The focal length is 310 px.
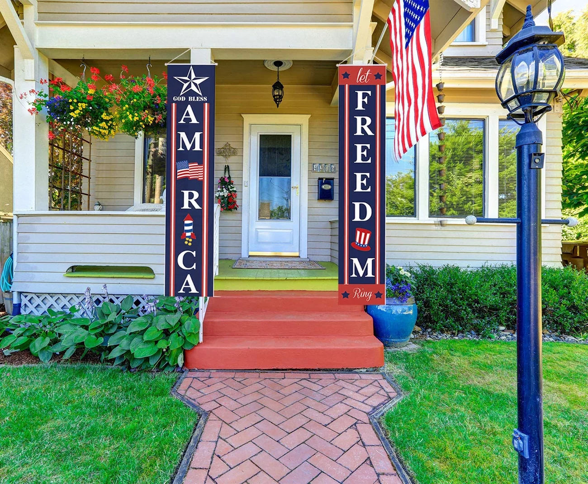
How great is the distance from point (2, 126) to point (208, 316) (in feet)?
18.0

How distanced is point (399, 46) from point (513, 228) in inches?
143

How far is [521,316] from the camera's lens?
139cm

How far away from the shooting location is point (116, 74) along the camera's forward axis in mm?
4598

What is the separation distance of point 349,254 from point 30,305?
3758 mm

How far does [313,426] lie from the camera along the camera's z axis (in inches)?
84.4

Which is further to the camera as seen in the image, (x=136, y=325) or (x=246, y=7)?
(x=246, y=7)

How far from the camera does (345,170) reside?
8.95 feet

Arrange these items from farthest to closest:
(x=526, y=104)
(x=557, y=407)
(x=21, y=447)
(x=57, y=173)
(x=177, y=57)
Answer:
(x=57, y=173), (x=177, y=57), (x=557, y=407), (x=21, y=447), (x=526, y=104)

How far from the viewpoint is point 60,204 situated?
15.3 ft

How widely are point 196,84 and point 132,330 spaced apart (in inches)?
90.4

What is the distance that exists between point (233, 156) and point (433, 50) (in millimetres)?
3206

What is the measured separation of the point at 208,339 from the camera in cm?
310

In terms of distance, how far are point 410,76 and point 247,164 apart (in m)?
3.16

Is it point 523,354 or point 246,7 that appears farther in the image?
point 246,7

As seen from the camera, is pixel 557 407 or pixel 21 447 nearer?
pixel 21 447

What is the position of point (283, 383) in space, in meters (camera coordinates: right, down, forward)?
(-0.09, 1.25, 2.72)

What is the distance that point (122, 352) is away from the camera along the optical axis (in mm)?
2736

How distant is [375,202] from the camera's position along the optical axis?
8.94ft

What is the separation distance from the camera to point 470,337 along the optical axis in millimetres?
4035

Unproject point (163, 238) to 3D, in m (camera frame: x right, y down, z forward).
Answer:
(-1.47, -0.04, 3.51)

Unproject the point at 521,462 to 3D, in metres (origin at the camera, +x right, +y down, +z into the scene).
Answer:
(0.99, 0.96, 1.35)

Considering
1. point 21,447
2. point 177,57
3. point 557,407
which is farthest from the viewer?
point 177,57
